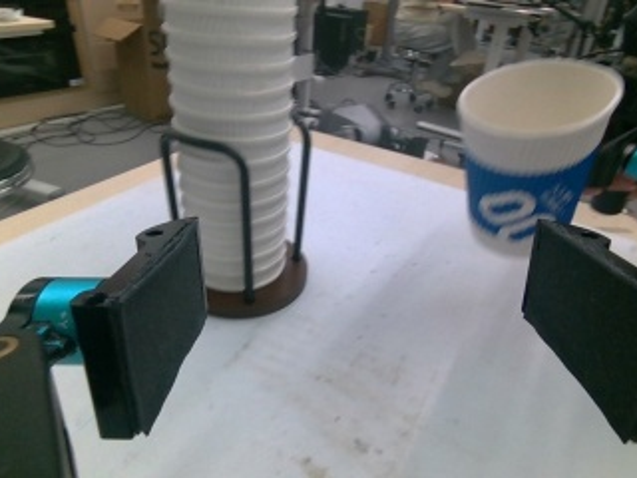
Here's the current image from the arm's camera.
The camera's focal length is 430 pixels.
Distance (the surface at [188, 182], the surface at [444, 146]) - 244.5 cm
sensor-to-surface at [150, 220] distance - 42.3 cm
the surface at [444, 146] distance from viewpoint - 252.9 cm
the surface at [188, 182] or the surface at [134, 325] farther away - the surface at [188, 182]
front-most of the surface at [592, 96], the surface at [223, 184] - the surface at [592, 96]
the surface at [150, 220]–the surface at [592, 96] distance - 37.1 cm
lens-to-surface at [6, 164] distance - 98.7 cm
